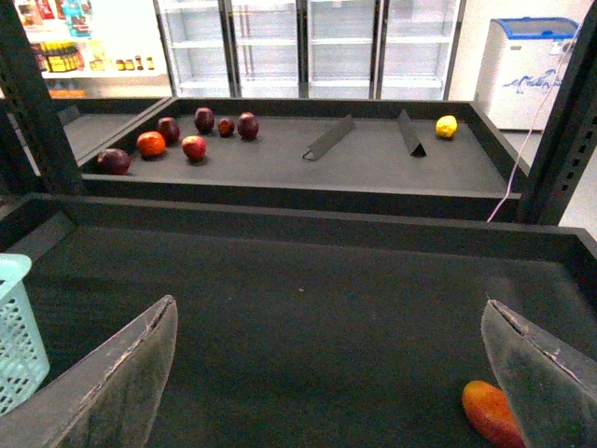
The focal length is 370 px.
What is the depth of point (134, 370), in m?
0.076
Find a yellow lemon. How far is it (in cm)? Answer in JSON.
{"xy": [447, 126], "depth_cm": 132.4}
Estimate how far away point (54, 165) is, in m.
0.859
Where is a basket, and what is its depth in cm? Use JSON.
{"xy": [14, 327], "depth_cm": 46.7}
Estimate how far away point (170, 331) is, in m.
0.093
